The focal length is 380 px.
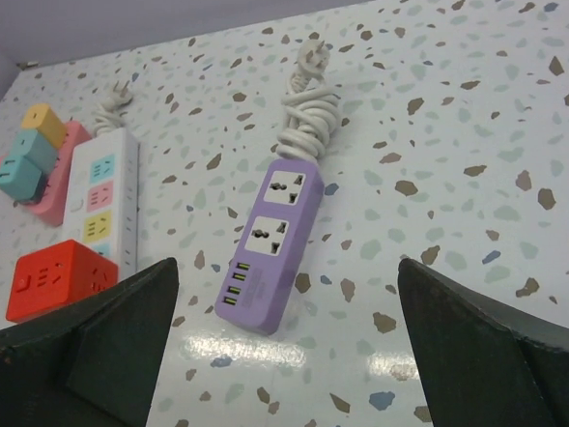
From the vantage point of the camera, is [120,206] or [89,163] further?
[89,163]

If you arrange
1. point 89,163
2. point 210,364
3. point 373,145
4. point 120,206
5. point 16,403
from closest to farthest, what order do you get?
1. point 16,403
2. point 210,364
3. point 373,145
4. point 120,206
5. point 89,163

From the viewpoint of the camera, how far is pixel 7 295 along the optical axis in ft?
1.445

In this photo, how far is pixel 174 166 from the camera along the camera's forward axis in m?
0.462

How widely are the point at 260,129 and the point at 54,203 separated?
0.261 metres

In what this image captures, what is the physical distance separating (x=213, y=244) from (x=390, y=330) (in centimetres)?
19.0

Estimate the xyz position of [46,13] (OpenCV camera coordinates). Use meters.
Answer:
(-0.401, -0.338, 0.650)

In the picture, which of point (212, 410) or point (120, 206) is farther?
point (120, 206)

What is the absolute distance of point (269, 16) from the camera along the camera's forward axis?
56.4cm

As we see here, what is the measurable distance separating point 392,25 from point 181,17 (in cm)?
33.8

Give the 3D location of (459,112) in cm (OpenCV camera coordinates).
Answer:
(17.4, -10.1, 37.6)

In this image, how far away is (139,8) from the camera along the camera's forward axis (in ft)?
2.005

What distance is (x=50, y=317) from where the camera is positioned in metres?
0.090

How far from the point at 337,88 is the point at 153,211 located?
25.6 centimetres

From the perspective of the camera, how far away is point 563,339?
0.070 m

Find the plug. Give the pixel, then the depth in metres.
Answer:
(309,53), 0.383 metres

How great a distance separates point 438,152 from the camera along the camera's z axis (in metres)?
0.361

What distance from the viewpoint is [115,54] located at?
646 millimetres
